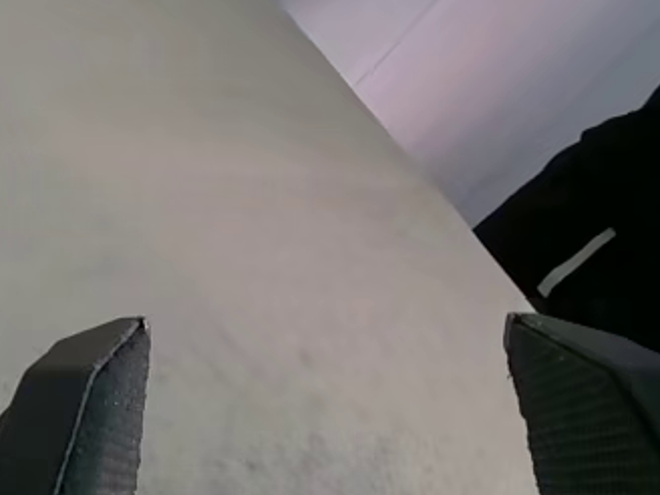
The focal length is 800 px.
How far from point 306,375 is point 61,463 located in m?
0.269

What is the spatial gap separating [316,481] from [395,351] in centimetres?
13.3

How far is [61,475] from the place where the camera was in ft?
0.213

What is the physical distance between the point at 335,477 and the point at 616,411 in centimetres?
22.8

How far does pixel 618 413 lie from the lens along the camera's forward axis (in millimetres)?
79

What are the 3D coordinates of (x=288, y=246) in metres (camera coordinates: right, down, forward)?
(-0.022, 0.000, 0.410)

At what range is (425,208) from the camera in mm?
654

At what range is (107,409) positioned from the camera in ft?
0.264

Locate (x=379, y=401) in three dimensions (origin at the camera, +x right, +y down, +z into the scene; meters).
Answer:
(0.022, 0.069, 0.359)

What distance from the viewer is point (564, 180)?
944 millimetres

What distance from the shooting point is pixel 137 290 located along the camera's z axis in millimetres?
292

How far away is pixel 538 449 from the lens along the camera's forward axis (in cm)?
10.2

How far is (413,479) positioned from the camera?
0.332 m

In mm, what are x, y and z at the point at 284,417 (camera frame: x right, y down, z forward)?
(-17, 65, 299)

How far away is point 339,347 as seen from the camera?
37.1 centimetres
